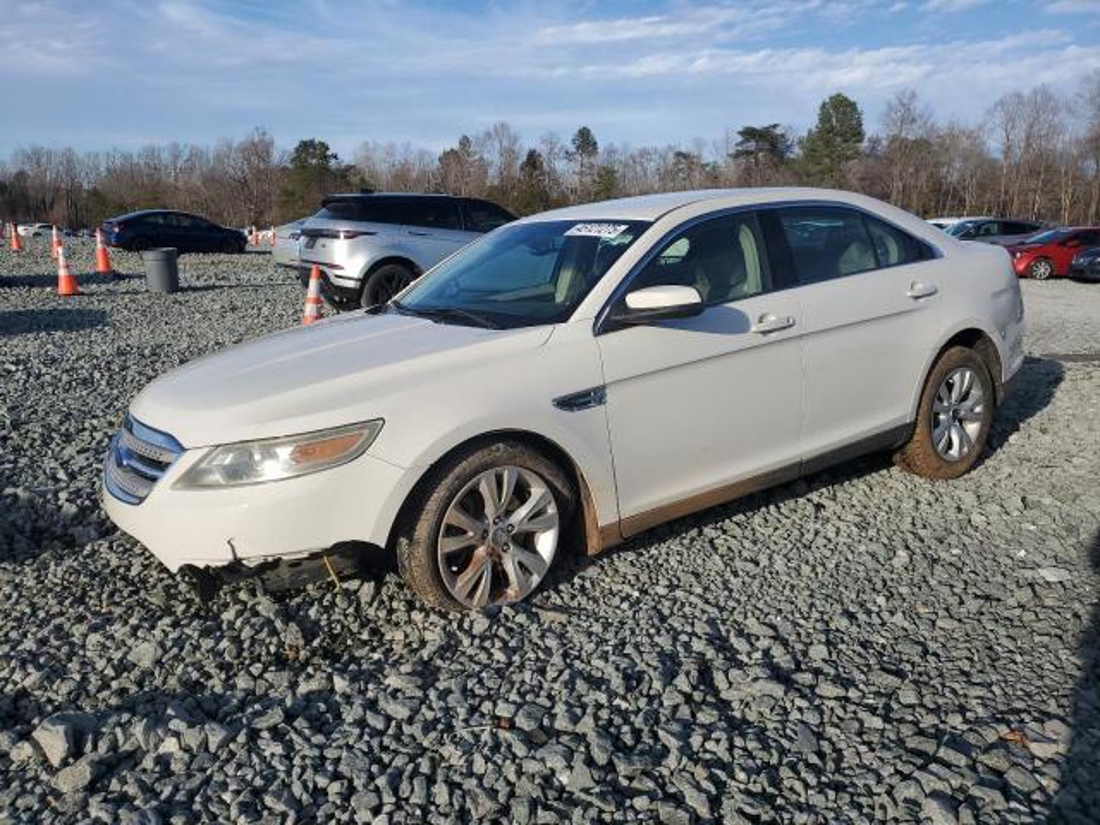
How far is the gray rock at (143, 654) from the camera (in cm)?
324.6
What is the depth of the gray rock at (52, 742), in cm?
269.1
